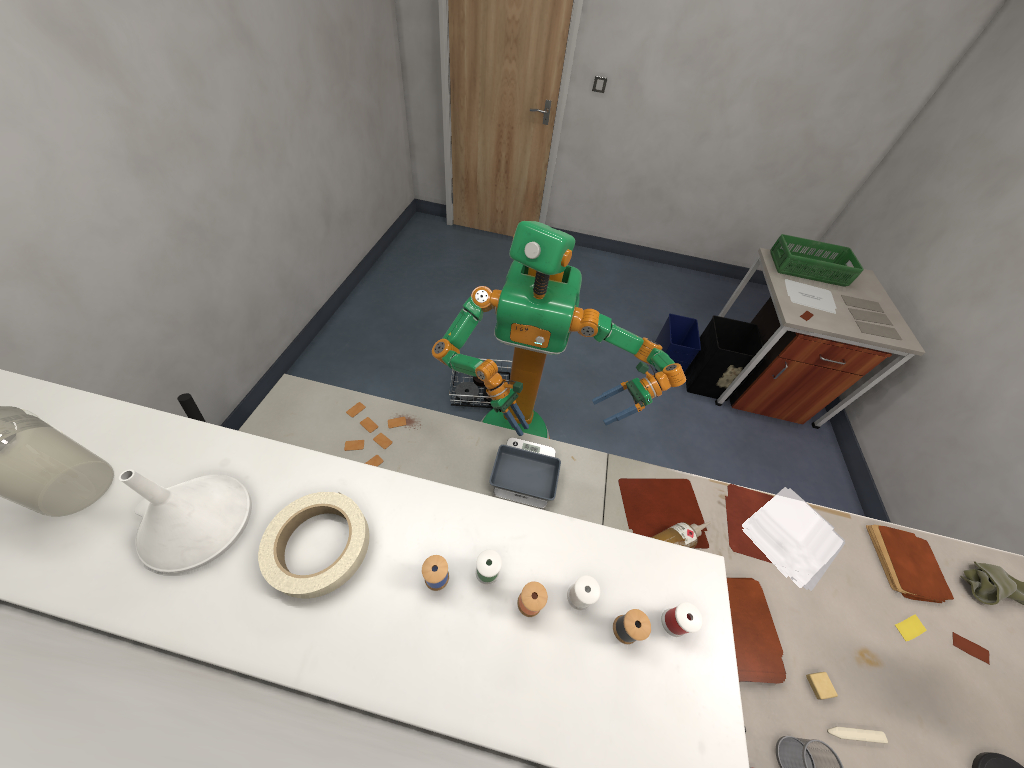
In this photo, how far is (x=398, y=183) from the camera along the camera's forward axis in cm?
320.8

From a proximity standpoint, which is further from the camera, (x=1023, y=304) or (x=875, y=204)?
(x=875, y=204)

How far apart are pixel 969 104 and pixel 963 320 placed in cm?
126.5

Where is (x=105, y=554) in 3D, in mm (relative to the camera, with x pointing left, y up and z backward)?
(454, -190, -430)

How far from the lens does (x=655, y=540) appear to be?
1.636ft

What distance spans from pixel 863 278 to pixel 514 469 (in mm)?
2482

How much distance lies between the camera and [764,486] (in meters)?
2.167

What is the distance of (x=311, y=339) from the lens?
251.5 cm

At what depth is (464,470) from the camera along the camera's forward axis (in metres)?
1.246

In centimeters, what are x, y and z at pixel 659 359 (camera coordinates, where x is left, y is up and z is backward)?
(-45.4, 7.5, -118.7)

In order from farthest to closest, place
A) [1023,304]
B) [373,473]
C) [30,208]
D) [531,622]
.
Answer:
[1023,304] → [30,208] → [373,473] → [531,622]

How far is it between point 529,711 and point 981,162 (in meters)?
3.174

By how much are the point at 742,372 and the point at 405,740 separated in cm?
247.2

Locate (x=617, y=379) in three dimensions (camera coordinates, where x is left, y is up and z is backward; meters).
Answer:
(-0.703, 0.030, -2.567)

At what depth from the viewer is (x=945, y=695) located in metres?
0.985

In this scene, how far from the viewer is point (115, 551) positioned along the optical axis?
17.04 inches

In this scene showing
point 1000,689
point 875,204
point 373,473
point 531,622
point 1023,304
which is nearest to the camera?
point 531,622

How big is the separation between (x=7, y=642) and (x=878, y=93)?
12.693 ft

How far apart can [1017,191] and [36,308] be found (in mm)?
3832

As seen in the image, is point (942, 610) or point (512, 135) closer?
point (942, 610)

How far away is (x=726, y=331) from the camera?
8.133ft

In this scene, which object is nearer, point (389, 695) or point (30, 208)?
point (389, 695)

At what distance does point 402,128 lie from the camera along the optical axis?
3.060 m
